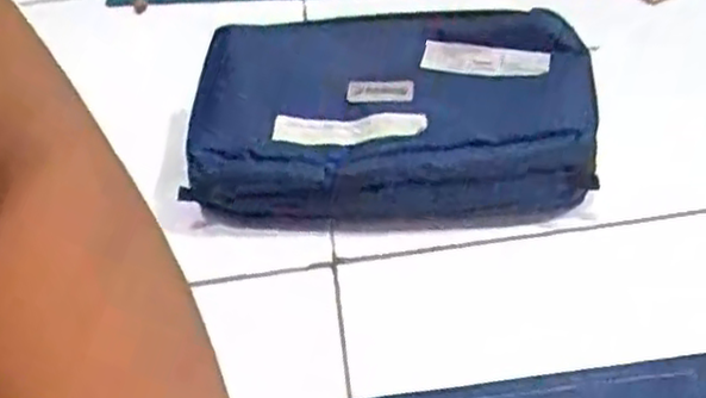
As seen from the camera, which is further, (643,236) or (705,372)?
(643,236)

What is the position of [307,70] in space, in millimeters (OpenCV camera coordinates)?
(-31, -86, 576)

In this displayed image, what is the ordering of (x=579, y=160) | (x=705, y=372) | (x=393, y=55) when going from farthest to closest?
1. (x=393, y=55)
2. (x=579, y=160)
3. (x=705, y=372)

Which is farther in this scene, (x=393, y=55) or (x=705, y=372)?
(x=393, y=55)

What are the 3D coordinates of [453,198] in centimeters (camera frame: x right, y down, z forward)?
(6.4, 0.0, 54.5)

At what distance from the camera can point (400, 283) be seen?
21.92 inches

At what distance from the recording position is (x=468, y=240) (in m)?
0.545

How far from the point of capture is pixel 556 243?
0.548m

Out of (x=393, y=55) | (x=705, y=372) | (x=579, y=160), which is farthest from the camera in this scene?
(x=393, y=55)

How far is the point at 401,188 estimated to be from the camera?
0.546m

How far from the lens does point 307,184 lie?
54.8 centimetres

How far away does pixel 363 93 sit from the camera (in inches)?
22.58

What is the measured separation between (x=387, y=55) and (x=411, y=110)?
68 millimetres

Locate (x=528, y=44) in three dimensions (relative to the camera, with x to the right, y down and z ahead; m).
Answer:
(0.119, -0.105, 0.580)

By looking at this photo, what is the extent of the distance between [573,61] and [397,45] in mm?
123

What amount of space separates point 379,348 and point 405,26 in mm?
231

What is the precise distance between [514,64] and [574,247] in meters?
0.128

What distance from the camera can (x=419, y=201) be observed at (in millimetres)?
547

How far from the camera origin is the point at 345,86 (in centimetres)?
58.2

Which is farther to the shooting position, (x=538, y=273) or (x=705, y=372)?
(x=538, y=273)

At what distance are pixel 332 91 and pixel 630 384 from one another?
26.9cm

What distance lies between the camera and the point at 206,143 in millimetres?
551

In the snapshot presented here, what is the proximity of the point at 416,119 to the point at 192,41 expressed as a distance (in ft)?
1.053
